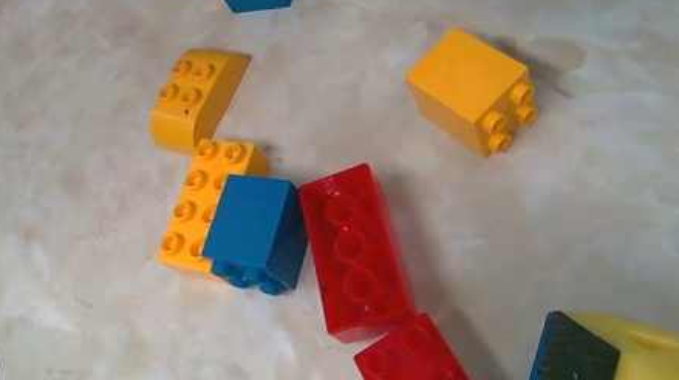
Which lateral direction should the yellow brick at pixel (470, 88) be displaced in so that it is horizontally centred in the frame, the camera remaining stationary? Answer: Left
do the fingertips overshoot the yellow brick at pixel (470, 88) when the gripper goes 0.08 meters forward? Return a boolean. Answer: False
